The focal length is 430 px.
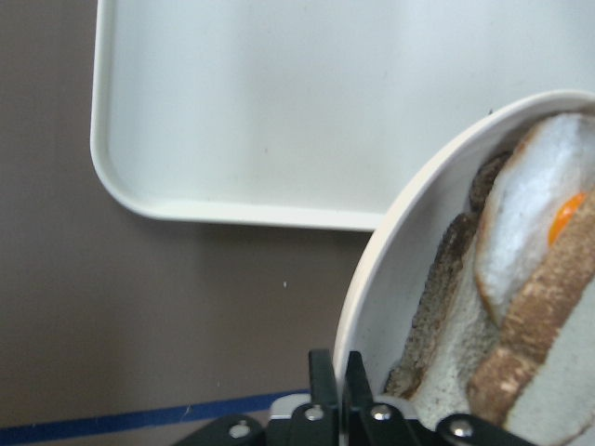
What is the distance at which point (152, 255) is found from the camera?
22.7 centimetres

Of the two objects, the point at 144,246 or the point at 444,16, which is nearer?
the point at 144,246

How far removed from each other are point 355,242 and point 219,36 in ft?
0.464

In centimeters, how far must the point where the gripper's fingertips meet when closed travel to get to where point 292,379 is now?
11.3

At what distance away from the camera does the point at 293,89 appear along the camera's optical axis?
0.243 metres

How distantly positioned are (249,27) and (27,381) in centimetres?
21.4

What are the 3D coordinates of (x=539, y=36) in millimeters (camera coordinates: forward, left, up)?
(303, -169, 133)

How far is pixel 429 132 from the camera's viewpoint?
0.279m

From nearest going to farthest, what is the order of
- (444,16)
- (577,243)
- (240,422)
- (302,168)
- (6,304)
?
(240,422) → (577,243) → (6,304) → (302,168) → (444,16)

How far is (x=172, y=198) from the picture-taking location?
8.82 inches

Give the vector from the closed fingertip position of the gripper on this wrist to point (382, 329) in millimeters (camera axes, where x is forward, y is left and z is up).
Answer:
(7, -20, 17)

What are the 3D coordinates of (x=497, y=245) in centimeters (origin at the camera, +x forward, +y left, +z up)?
(15.9, -7.3, -0.8)

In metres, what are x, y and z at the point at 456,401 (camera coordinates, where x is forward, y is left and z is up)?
(0.165, -0.060, -0.068)

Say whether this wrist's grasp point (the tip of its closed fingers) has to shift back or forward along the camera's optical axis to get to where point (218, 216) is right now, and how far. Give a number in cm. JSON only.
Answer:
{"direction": "forward", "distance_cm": 6.9}

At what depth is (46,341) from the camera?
0.214m

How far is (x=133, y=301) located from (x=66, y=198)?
62 mm

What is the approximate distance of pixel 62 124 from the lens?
8.07 inches

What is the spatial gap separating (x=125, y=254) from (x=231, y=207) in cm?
5.9

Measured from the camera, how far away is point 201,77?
0.737 feet

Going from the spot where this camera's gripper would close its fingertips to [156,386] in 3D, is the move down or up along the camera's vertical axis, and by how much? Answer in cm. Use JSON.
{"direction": "down", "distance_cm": 3.2}

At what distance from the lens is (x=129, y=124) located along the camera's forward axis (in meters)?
0.214

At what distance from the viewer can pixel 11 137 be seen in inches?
7.81

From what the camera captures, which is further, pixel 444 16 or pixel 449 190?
pixel 444 16

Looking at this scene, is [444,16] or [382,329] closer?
[382,329]

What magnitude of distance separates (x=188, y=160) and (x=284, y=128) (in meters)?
0.056

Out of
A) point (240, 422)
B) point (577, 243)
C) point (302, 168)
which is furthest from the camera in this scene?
point (302, 168)

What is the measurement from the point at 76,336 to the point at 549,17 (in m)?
0.366
